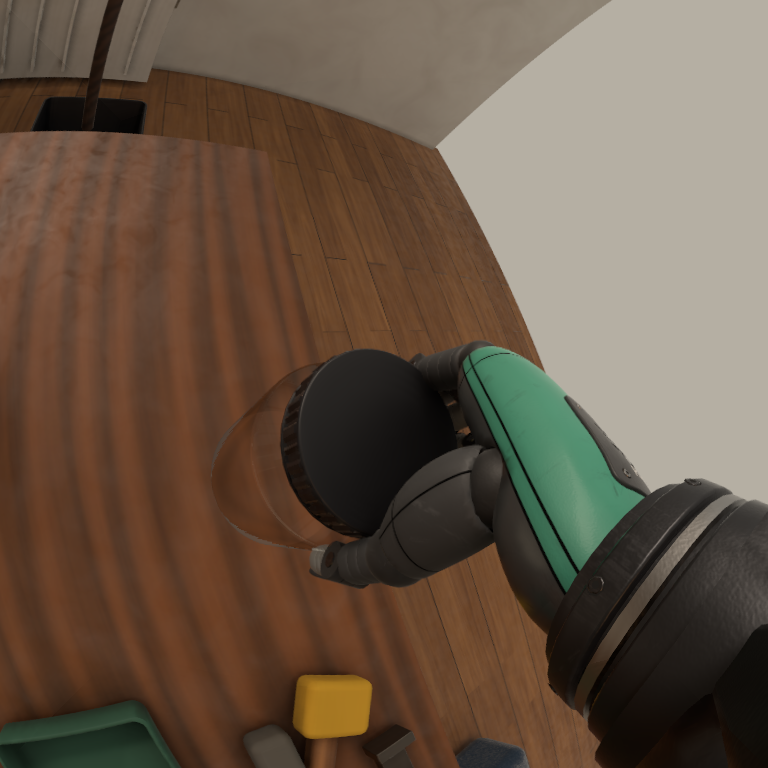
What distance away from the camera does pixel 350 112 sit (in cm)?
227.5

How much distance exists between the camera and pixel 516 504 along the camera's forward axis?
0.081 m

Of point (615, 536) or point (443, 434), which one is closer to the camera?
point (615, 536)

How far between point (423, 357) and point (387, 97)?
2.851 meters

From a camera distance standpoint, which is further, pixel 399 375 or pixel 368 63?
pixel 368 63

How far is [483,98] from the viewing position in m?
2.388

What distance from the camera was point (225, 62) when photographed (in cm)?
156.6

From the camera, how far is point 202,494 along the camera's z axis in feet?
1.067

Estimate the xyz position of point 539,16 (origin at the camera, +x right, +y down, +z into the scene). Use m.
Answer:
(1.044, -2.468, 1.630)

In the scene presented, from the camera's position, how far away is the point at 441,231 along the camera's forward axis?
2.361 m

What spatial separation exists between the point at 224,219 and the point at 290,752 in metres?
0.599

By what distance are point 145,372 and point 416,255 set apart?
192.7 cm

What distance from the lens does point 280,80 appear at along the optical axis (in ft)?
6.025

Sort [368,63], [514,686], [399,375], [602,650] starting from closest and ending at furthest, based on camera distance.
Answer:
1. [602,650]
2. [399,375]
3. [514,686]
4. [368,63]

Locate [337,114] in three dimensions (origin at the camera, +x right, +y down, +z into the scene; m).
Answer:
(-0.319, -1.851, 2.221)

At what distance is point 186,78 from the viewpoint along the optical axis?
1514 millimetres

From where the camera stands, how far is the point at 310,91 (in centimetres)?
199.6

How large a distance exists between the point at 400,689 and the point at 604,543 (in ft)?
1.440

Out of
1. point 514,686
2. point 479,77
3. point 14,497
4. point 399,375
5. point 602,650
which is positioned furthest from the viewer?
point 479,77

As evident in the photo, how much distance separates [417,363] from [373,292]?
162.4 cm

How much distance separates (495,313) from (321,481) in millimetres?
2413

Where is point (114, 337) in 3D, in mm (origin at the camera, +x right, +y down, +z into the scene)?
(-265, -46, 318)

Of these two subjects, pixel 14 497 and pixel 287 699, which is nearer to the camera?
pixel 14 497
